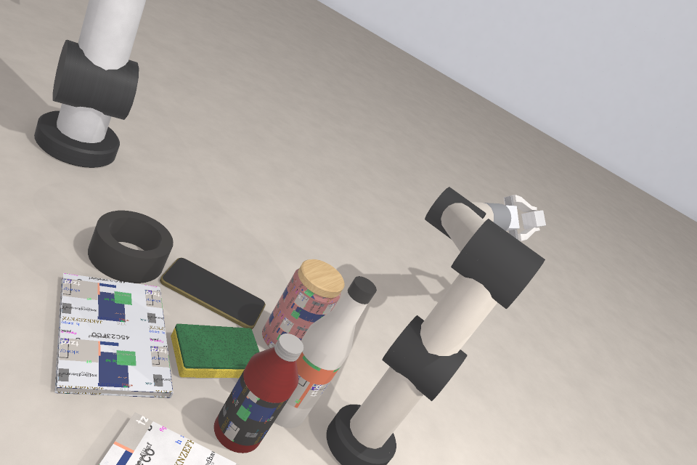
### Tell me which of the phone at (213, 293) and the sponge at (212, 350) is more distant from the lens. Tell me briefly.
Looks like the phone.

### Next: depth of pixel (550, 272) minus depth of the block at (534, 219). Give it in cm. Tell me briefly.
Something like 59.0 cm.

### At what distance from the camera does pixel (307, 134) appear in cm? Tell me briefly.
Estimated at 165.3 cm.

